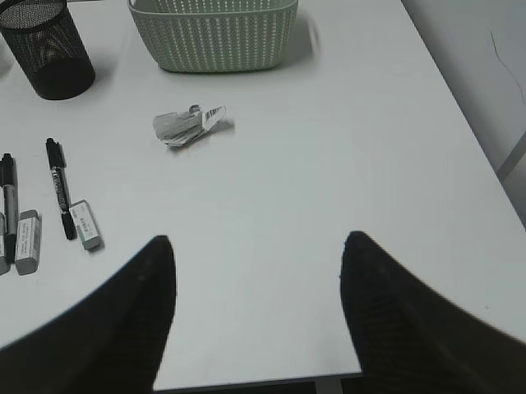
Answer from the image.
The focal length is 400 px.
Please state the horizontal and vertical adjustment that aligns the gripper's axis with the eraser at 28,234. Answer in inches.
Left: 8.0 inches and down: 4.6 inches
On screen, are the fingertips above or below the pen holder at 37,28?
Below
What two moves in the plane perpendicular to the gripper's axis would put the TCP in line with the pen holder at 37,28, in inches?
Left: 8.6 inches and up: 1.8 inches
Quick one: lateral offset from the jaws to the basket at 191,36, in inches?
Left: 2.7 inches
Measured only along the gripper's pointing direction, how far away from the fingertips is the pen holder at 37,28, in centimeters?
34.6 centimeters
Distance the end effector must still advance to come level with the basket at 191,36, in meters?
0.375 meters
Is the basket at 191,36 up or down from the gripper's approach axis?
Up
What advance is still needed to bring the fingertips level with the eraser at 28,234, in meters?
0.216 meters
